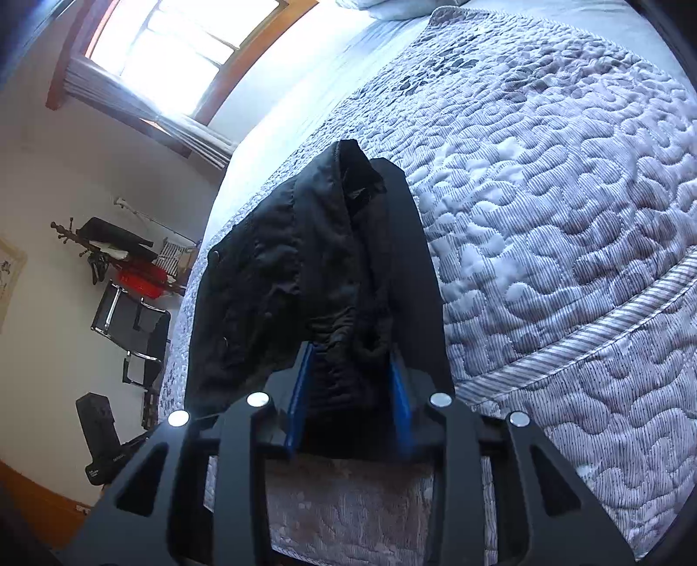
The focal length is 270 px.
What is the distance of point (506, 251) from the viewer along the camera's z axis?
0.146 m

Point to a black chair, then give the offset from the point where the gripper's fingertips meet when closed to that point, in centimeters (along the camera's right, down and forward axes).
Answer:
[135,322], offset (-172.9, 26.3, 150.2)

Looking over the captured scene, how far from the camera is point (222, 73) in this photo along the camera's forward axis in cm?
135.9

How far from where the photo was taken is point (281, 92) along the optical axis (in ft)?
5.063

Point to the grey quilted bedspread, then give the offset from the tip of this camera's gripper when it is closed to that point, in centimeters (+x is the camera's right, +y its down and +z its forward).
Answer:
(566, 218), offset (13.0, -7.7, -1.0)

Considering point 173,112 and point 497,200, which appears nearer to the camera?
point 497,200

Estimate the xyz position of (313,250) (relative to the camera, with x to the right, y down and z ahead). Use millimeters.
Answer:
(-19, -18, 135)

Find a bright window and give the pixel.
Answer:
[174,52]

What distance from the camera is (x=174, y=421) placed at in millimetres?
60

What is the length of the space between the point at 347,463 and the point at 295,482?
70 millimetres

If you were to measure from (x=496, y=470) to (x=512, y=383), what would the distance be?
0.280 ft

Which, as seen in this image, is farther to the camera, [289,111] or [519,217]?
[289,111]

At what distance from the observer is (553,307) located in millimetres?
120

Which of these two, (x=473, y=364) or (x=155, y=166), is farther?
(x=155, y=166)

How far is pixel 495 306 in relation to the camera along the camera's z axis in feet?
0.471

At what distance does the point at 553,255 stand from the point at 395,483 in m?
0.175

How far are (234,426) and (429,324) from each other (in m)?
0.112

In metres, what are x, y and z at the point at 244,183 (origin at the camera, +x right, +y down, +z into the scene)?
(-0.392, -0.379, 0.885)

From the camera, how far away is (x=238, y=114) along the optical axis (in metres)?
1.639

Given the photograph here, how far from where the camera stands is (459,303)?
16.1cm
